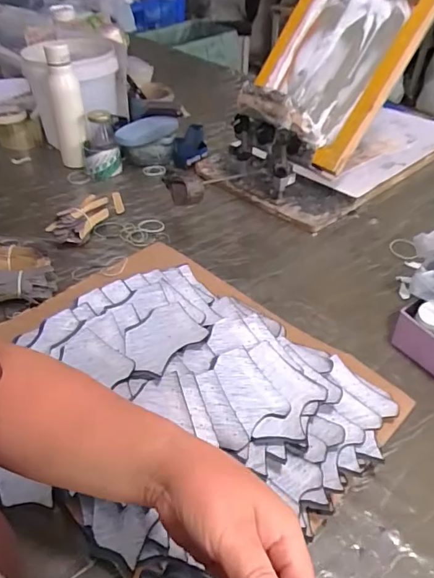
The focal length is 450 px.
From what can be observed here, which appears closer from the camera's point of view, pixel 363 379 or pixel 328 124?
pixel 363 379

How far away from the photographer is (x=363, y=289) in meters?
0.713

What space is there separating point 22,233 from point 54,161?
0.336 meters

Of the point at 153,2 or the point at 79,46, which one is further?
the point at 153,2

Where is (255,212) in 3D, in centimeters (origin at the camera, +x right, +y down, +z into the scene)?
(7.4, -14.7, 89.9)

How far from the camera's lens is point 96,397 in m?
0.326

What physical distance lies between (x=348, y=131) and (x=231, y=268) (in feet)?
1.147

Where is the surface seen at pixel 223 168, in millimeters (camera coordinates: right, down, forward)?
(13, -267, 1033)

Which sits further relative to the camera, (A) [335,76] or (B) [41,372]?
(A) [335,76]

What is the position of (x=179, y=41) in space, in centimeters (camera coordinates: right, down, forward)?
(-17.4, -113.8, 217.3)

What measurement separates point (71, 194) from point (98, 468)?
0.753 m

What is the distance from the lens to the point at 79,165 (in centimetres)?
101.0

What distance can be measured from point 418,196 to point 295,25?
0.410 metres

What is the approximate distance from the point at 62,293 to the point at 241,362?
1.041ft

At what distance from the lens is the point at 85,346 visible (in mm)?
553

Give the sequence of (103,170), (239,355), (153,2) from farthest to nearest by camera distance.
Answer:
(153,2), (103,170), (239,355)

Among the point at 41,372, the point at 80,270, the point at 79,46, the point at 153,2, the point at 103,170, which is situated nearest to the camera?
the point at 41,372

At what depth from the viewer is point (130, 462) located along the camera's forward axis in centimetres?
28.4

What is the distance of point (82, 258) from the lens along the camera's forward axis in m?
0.768

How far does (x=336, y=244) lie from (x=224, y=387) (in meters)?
0.426

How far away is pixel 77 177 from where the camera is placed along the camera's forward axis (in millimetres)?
998

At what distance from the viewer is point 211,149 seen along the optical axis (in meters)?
1.093

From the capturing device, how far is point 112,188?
971mm
